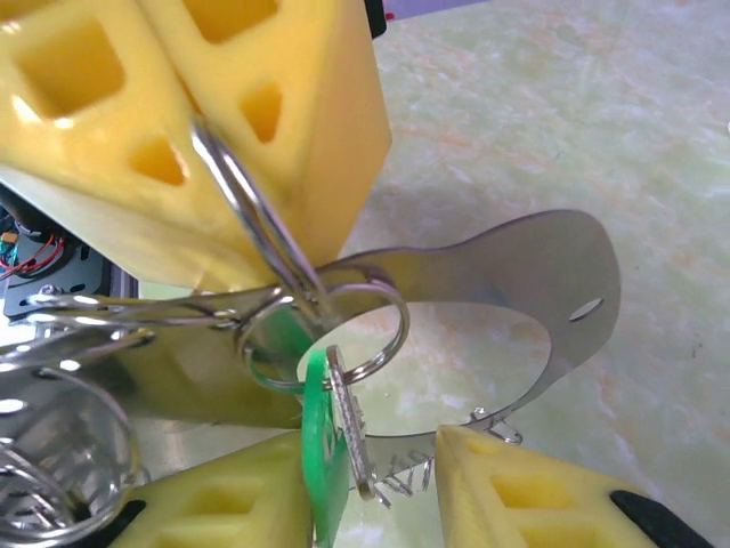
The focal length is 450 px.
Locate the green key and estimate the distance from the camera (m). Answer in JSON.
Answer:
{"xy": [319, 456], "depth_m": 0.073}

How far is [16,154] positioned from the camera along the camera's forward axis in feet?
0.154

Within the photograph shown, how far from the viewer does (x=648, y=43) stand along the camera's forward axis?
485mm

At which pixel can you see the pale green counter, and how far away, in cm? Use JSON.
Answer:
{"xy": [549, 104], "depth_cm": 42.9}

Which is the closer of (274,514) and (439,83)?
(274,514)

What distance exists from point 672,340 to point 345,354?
0.204 metres

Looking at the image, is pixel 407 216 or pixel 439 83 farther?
pixel 439 83

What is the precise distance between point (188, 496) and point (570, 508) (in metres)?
0.056

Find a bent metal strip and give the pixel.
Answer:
[572,274]

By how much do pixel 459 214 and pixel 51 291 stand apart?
311mm

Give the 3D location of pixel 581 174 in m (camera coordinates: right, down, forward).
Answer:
(0.177, -0.084, 0.368)

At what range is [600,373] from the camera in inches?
10.35

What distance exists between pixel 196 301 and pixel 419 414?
211 mm

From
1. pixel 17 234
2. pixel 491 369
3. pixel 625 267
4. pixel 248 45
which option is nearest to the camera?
pixel 248 45

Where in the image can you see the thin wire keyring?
[246,210]

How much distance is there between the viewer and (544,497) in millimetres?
71

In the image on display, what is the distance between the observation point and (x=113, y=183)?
47 millimetres

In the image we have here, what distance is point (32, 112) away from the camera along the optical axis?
0.156 ft

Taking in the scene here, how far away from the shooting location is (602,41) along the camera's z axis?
49.5 centimetres

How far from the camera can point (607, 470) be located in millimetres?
231

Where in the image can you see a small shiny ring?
(402, 325)

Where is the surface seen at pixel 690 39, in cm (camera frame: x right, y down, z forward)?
(35.5, -25.9, 48.4)
